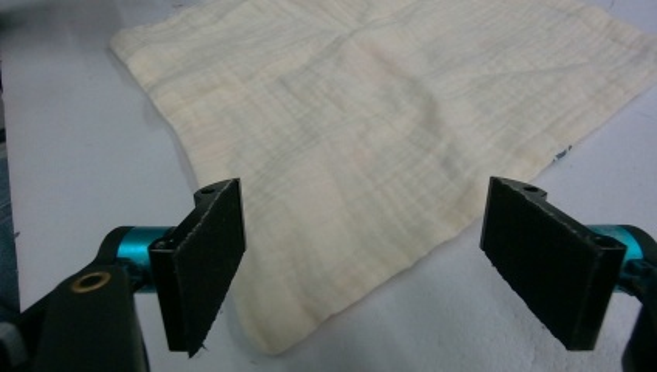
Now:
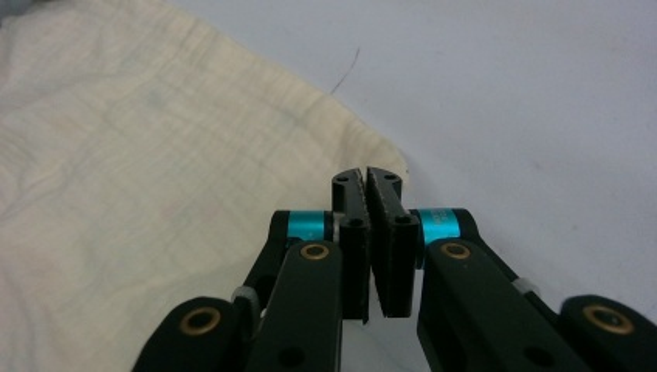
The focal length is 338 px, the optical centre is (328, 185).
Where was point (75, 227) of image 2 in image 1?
[402, 43]
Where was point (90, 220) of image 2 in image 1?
[414, 41]
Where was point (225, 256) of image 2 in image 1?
[530, 68]
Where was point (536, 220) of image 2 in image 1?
out of view
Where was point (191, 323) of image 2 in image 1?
on the gripper
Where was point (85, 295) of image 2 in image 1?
[422, 73]
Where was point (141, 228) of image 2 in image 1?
[458, 49]
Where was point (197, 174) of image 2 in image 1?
[496, 32]
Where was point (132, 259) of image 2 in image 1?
[455, 61]
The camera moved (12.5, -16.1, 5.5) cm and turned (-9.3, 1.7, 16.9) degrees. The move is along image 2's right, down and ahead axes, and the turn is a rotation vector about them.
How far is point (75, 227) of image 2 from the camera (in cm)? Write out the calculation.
Same point in image 1: (402, 43)
Lens distortion: small
With the camera's turn undone = (402, 43) rotated by (9.3, -1.7, -16.9) degrees = (341, -41)
Disparity in y = -41 - 227 = -268 px
Pixels from centre = -41 - 185 = -226 px
Depth = (focal length × move down - pixels from centre × move ahead) / disparity = (338 × (-16.1) - (-226) × 5.5) / (-268) = (-5441.8 - (-1243)) / (-268) = -4198.8 / (-268) = 15.7 cm
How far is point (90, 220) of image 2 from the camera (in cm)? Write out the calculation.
Same point in image 1: (414, 41)
Lens distortion: small
With the camera's turn undone = (414, 41) rotated by (9.3, -1.7, -16.9) degrees = (353, -47)
Disparity in y = -47 - 220 = -267 px
Pixels from centre = -47 - 185 = -232 px
Depth = (focal length × move down - pixels from centre × move ahead) / disparity = (338 × (-16.1) - (-232) × 5.5) / (-267) = (-5441.8 - (-1276)) / (-267) = -4165.8 / (-267) = 15.6 cm
